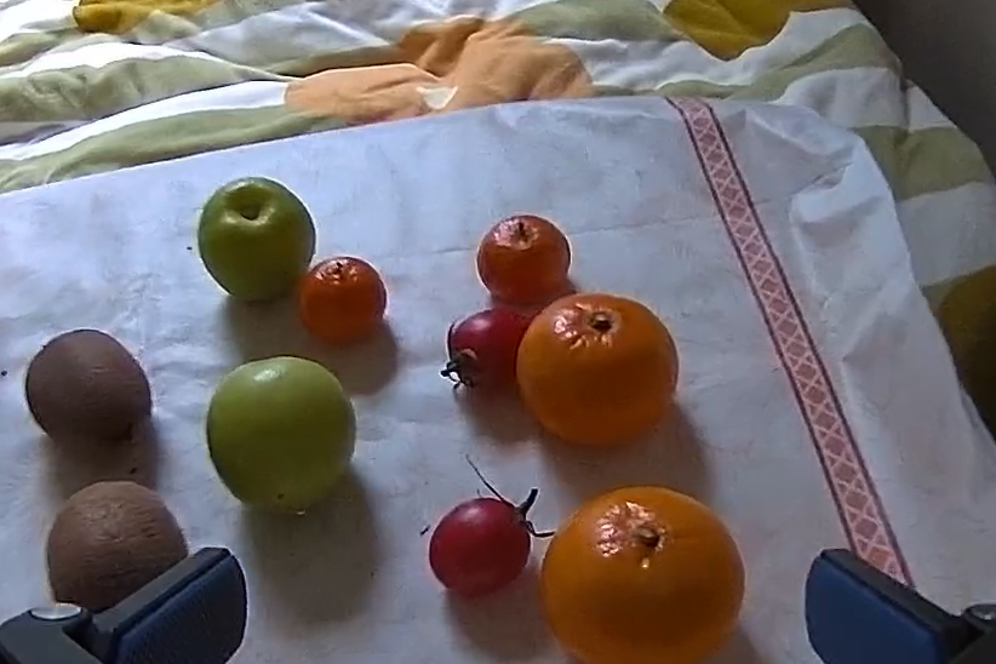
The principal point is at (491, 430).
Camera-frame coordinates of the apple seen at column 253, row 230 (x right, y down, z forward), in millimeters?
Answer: [-112, -48, 374]
